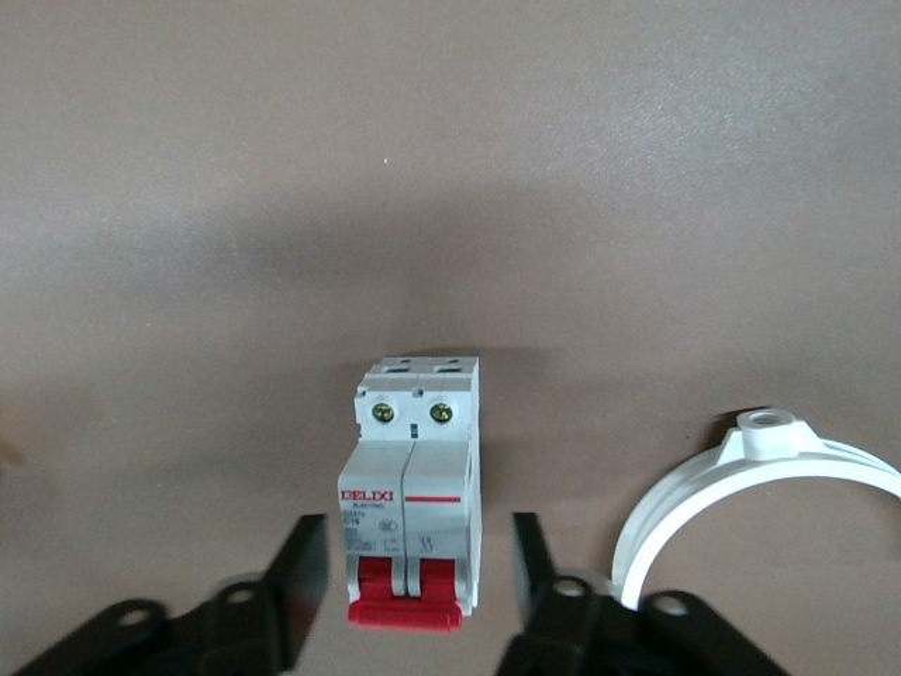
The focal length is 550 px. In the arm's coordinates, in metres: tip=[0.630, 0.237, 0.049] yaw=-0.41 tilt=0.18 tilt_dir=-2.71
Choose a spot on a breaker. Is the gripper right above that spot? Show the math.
Breaker: at (410, 493)
Spot straight below the gripper: (418, 538)
Error right in the image ≈ 0.001 m
Error up in the image ≈ 0.022 m
Image right, in the arm's axes = (cos(yaw), sin(yaw)) = (cos(-0.41), sin(-0.41)) = (0.917, -0.399)
Image up, in the arm's axes = (-sin(yaw), cos(yaw)) = (0.399, 0.917)
Move = error right × image right + error up × image up = 0.001 × (0.917, -0.399) + 0.022 × (0.399, 0.917) = (0.010, 0.020) m
Target = tip + move = (0.630, 0.237) + (0.010, 0.020) = (0.640, 0.257) m
Length of the move = √(0.010² + 0.020²) = 0.022 m
Lined up (within 0.02 m)? 0.022 ≥ 0.02, so no
